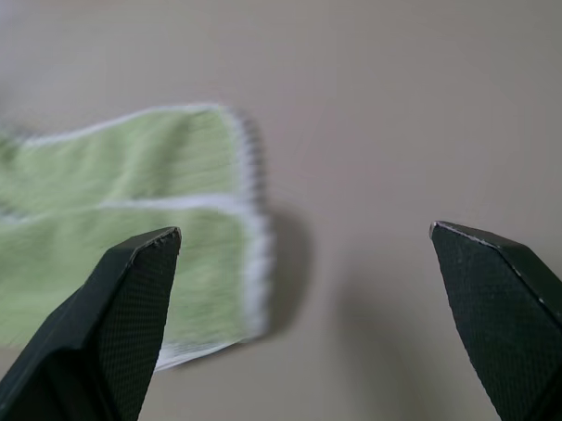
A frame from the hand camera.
1. Is point (103, 307) at a shallower depth than point (65, 198)? Answer yes or no.
Yes.
2. Is point (134, 388) at a shallower depth than point (85, 243)? Answer yes or no.
Yes.
3. Is point (63, 159) at a shallower depth than point (268, 282)? Answer yes or no.
No.
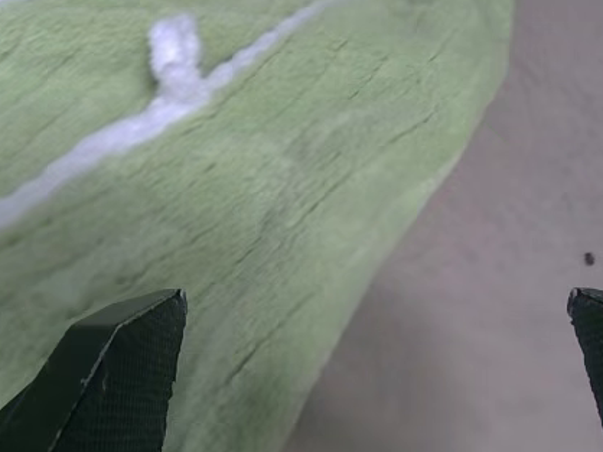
4. Is point (245, 441) at a shallower depth than point (518, 246)? Answer yes or no.
Yes.
5. Is point (511, 423) at a shallower depth than point (370, 64)? Answer yes or no.
Yes.
6. Is point (38, 133) at a shallower depth than point (240, 39)? Answer yes or no.
Yes.
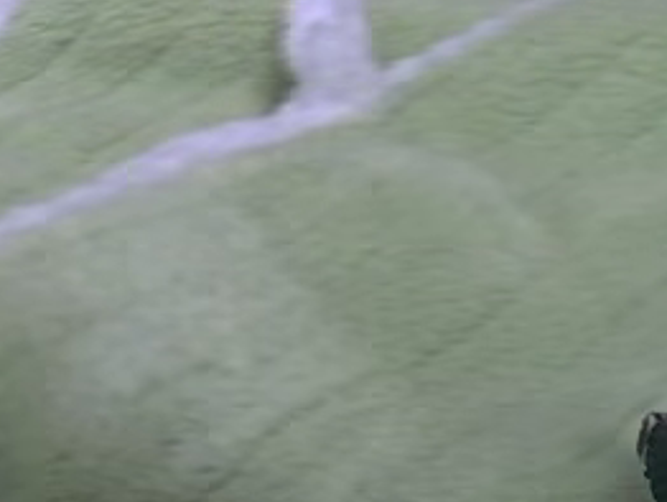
7. Is point (446, 248) at a shallower depth than point (449, 8)? Answer yes or no.
Yes.
8. Is point (444, 113) at a shallower depth than point (47, 429)? Answer yes or no.
No.
